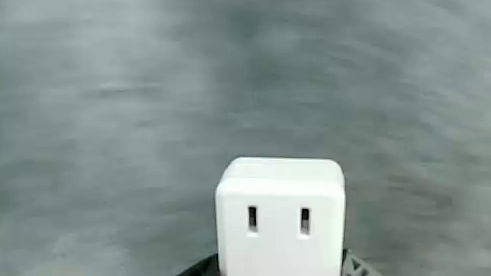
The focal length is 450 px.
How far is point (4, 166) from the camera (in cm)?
15.8
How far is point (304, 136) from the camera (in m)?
0.133
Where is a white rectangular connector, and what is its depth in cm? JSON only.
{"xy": [278, 206], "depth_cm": 10.5}
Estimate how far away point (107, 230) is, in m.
0.160
